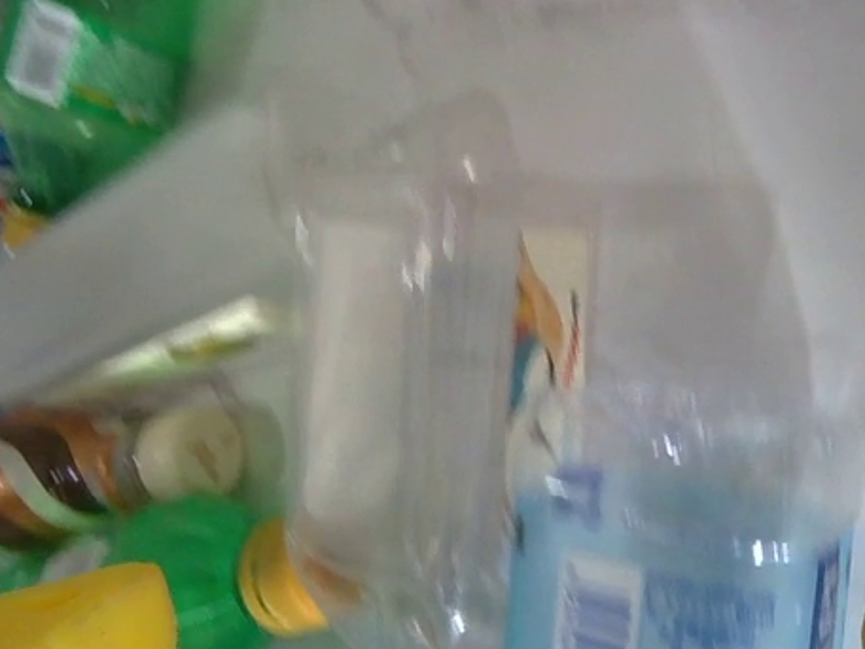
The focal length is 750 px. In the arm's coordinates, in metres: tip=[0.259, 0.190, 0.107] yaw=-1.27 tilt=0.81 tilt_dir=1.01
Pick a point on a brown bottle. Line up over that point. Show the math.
Brown bottle: at (25, 479)
Where the gripper would land: (634, 570)
Offset right in the picture ≈ -0.226 m
Offset up in the picture ≈ 0.005 m
Picture right, in the arm's axes = (cos(yaw), sin(yaw)) = (cos(-1.27), sin(-1.27)) = (0.296, -0.955)
Picture up, in the arm's axes = (-sin(yaw), cos(yaw)) = (0.955, 0.296)
Move = offset right × picture right + offset up × picture up = -0.226 × (0.296, -0.955) + 0.005 × (0.955, 0.296) = (-0.062, 0.217) m
New position = tip + move = (0.259, 0.190) + (-0.062, 0.217) = (0.197, 0.407) m
Length of the move = √((-0.062)² + 0.217²) = 0.226 m
Lined up to begin with (within 0.02 m)? 0.226 ≥ 0.02, so no
